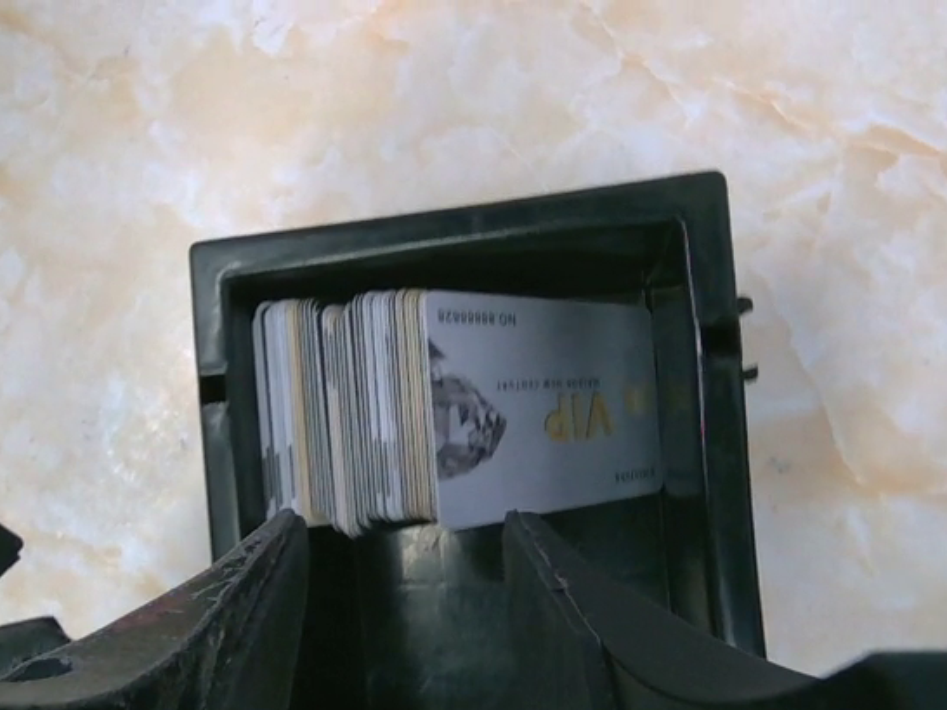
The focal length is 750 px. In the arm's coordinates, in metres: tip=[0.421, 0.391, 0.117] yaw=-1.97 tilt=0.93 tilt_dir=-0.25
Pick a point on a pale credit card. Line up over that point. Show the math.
Pale credit card: at (542, 368)
Where the gripper would land: (427, 516)
Gap right in the picture ≈ 0.025 m
Gap up in the picture ≈ 0.036 m
Picture right, in the arm's axes = (cos(yaw), sin(yaw)) = (cos(-1.97), sin(-1.97)) = (-0.389, -0.921)
Picture up, in the arm's axes = (-sin(yaw), cos(yaw)) = (0.921, -0.389)
Move = gap right × picture right + gap up × picture up = 0.025 × (-0.389, -0.921) + 0.036 × (0.921, -0.389) = (0.023, -0.037) m
Target = tip + move = (0.421, 0.391) + (0.023, -0.037) = (0.444, 0.354) m
Length of the move = √(0.023² + (-0.037)²) = 0.044 m
Lined up to begin with (within 0.02 m)? 0.044 ≥ 0.02, so no
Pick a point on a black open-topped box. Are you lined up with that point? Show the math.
Black open-topped box: at (403, 686)
Where the gripper would land: (427, 516)
Gap right in the picture ≈ -0.021 m
Gap up in the picture ≈ -0.061 m
Picture right, in the arm's axes = (cos(yaw), sin(yaw)) = (cos(-1.97), sin(-1.97)) = (-0.389, -0.921)
Picture up, in the arm's axes = (-sin(yaw), cos(yaw)) = (0.921, -0.389)
Move = gap right × picture right + gap up × picture up = -0.021 × (-0.389, -0.921) + (-0.061) × (0.921, -0.389) = (-0.048, 0.043) m
Target = tip + move = (0.421, 0.391) + (-0.048, 0.043) = (0.373, 0.434) m
Length of the move = √((-0.048)² + 0.043²) = 0.064 m
Lined up (within 0.02 m)? 0.064 ≥ 0.02, so no
